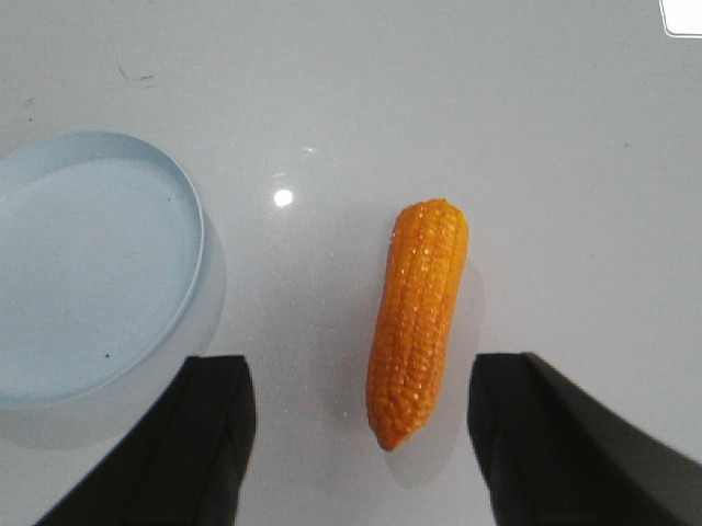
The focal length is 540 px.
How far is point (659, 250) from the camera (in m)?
0.326
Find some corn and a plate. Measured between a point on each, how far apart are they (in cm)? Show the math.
Corn: pixel (418, 321), depth ≈ 27.9 cm
Plate: pixel (93, 267), depth ≈ 35.4 cm
Offset in the image plane ≈ 20.3 cm
Depth offset = 35.4 − 27.9 = 7.5 cm
Total distance = √(offset in the image plane² + depth offset²) = √(20.3² + 7.5²) = 21.6 cm
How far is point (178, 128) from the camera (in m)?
0.397
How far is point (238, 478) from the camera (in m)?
0.099
